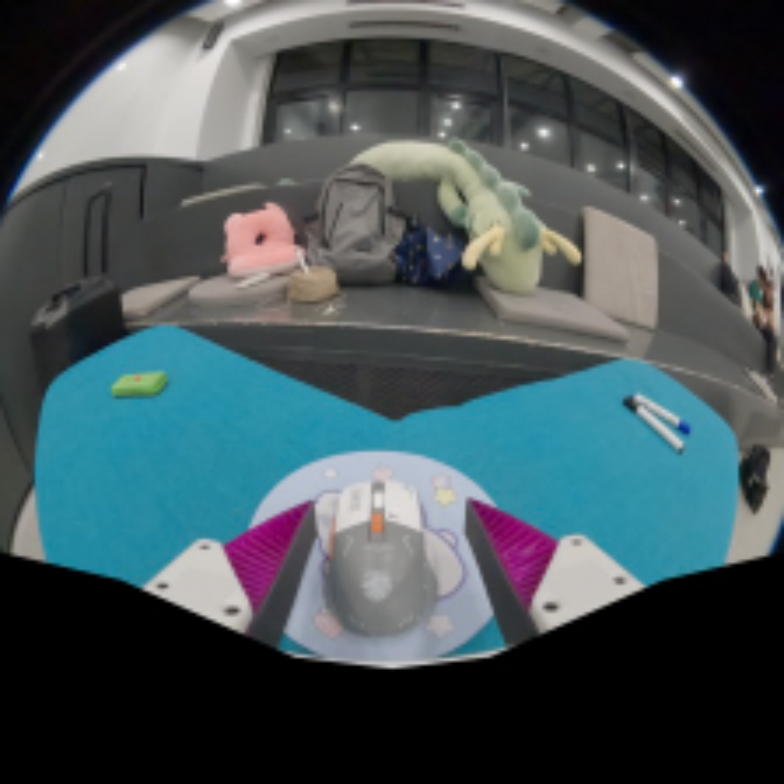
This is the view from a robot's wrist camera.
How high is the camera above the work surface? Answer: 20.7 centimeters
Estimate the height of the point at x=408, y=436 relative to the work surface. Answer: 0.0 centimeters
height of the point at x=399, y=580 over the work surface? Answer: 4.1 centimeters
